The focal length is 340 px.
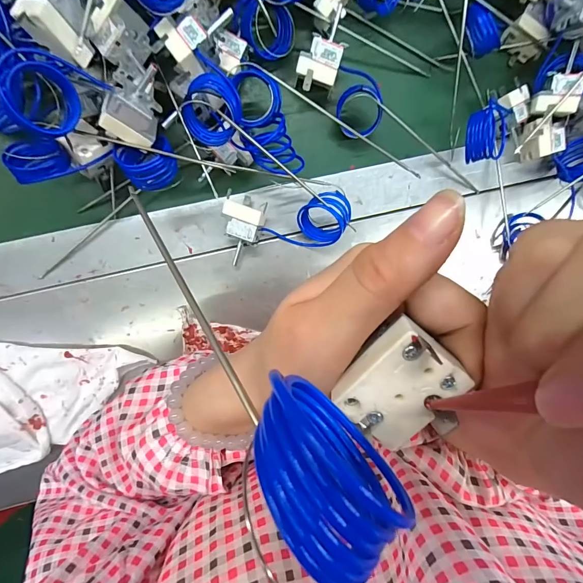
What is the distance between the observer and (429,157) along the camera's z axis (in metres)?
0.362

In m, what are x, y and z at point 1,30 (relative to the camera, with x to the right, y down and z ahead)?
(-0.199, -0.176, 0.265)

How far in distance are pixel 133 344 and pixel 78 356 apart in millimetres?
50

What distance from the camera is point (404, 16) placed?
0.353 m

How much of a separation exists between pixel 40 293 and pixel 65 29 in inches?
8.40

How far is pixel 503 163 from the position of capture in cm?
37.3

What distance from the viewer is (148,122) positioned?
276 mm

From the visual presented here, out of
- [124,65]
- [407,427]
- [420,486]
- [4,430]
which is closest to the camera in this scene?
[407,427]

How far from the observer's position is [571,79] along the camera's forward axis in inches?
12.85

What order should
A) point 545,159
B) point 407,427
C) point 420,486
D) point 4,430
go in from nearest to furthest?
point 407,427 < point 420,486 < point 4,430 < point 545,159

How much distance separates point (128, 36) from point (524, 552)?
1.301 ft

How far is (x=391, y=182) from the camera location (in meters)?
0.369

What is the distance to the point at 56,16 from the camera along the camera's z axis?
24.3 cm

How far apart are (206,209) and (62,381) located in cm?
22.4

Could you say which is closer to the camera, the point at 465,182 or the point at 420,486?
the point at 420,486

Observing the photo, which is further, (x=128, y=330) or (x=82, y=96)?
(x=128, y=330)

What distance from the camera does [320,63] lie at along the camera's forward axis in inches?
12.80

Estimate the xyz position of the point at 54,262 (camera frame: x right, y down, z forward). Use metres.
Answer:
(-0.226, -0.024, 0.341)

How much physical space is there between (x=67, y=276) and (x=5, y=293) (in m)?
0.057

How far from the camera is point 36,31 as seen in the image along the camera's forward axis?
25.0cm

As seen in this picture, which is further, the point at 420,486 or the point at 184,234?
the point at 184,234

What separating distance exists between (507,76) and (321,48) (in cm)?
20.2

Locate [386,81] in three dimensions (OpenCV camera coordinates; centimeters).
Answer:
(10.2, -21.7, 38.5)
